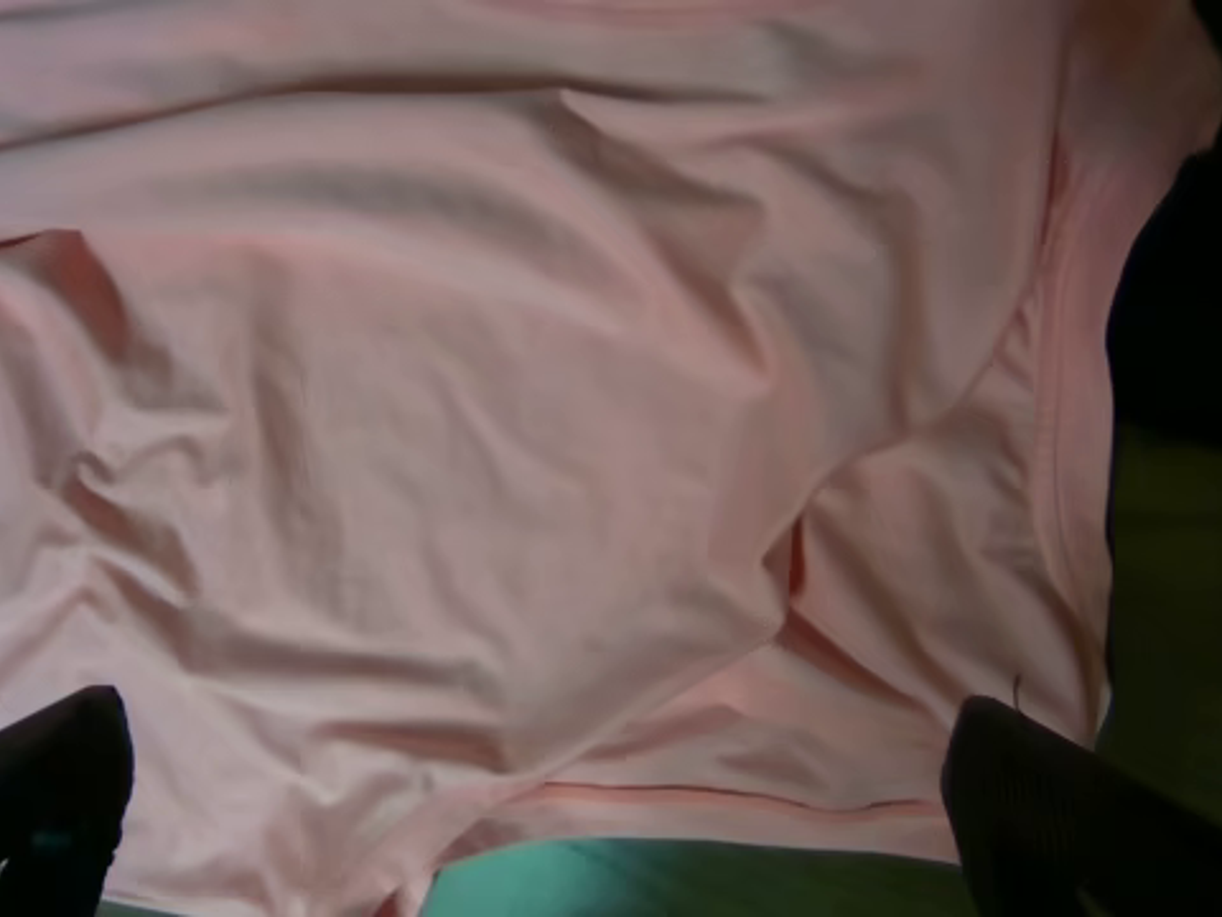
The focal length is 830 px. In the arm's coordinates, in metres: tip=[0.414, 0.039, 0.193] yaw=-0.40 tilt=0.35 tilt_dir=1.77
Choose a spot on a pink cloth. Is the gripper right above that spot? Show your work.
Pink cloth: pixel (428, 380)
Going straight down, the gripper lands at: (655, 475)
Offset right in the picture ≈ -0.083 m
Offset up in the picture ≈ 0.031 m
Picture right, in the arm's axes = (cos(yaw), sin(yaw)) = (cos(-0.40), sin(-0.40)) = (0.921, -0.389)
Picture up, in the arm's axes = (-sin(yaw), cos(yaw)) = (0.389, 0.921)
Move = offset right × picture right + offset up × picture up = -0.083 × (0.921, -0.389) + 0.031 × (0.389, 0.921) = (-0.064, 0.061) m
Goal = tip + move = (0.414, 0.039) + (-0.064, 0.061) = (0.350, 0.100) m
Distance to move = √((-0.064)² + 0.061²) = 0.088 m
Lined up (within 0.02 m)? 0.088 ≥ 0.02, so no
